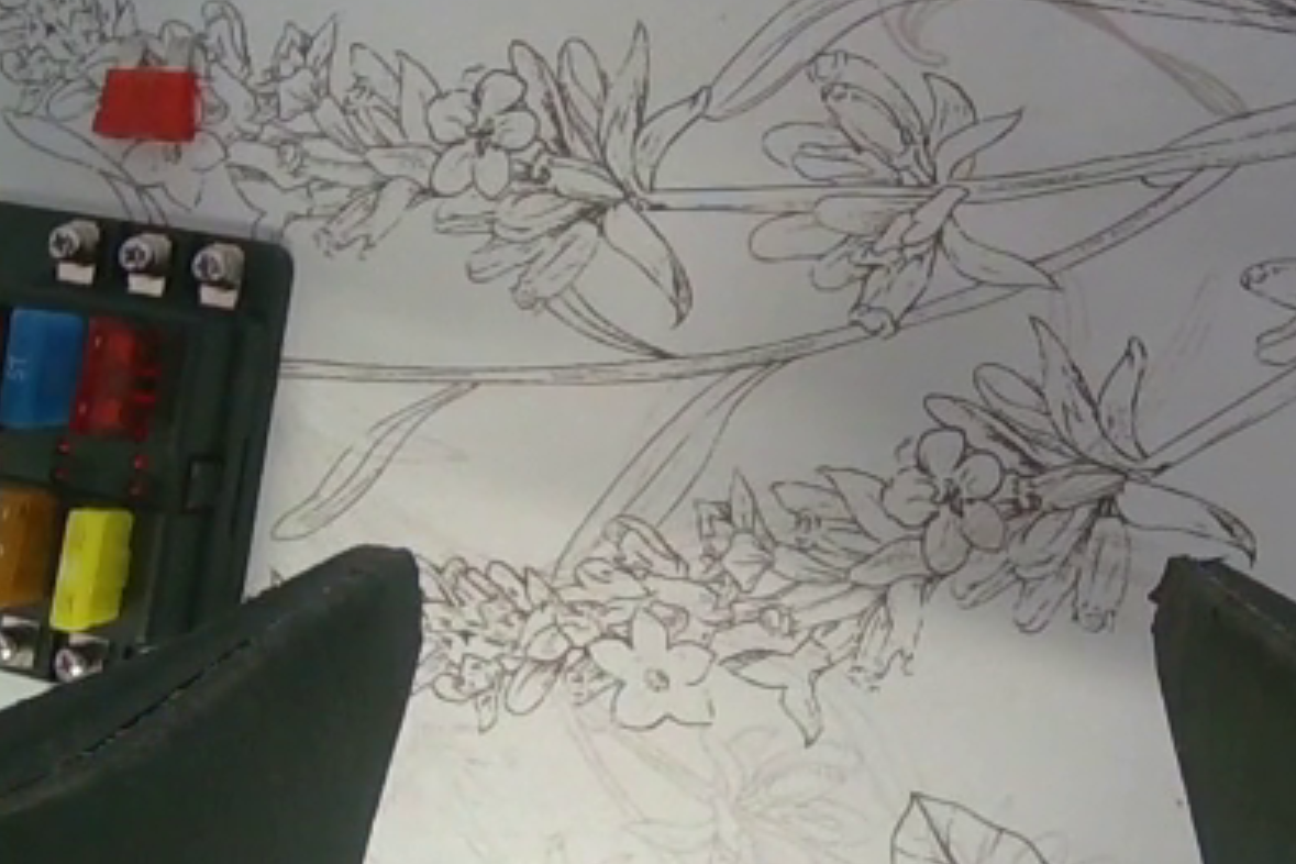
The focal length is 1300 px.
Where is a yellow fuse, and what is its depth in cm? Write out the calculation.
Location: (93, 545)
Edges: (83, 628), (103, 510)
Span in pixels = √((103 − 83)² + (628 − 510)²) = 120 px
Physical span ≈ 1.9 cm
Distance from the camera = focal length × physical span / span in pixels = 1300 × 1.9 / 120 = 20.6 cm
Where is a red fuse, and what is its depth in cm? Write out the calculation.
Location: (117, 380)
Edges: (108, 433), (131, 323)
Span in pixels = √((131 − 108)² + (433 − 323)²) = 112 px
Physical span ≈ 1.8 cm
Distance from the camera = focal length × physical span / span in pixels = 1300 × 1.8 / 112 = 20.9 cm
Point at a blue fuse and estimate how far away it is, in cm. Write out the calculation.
Location: (44, 354)
Edges: (33, 428), (50, 311)
Span in pixels = √((50 − 33)² + (428 − 311)²) = 118 px
Physical span ≈ 1.9 cm
Distance from the camera = focal length × physical span / span in pixels = 1300 × 1.9 / 118 = 20.9 cm
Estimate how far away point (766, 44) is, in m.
0.213
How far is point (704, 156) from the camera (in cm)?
21.5
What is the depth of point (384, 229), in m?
0.227
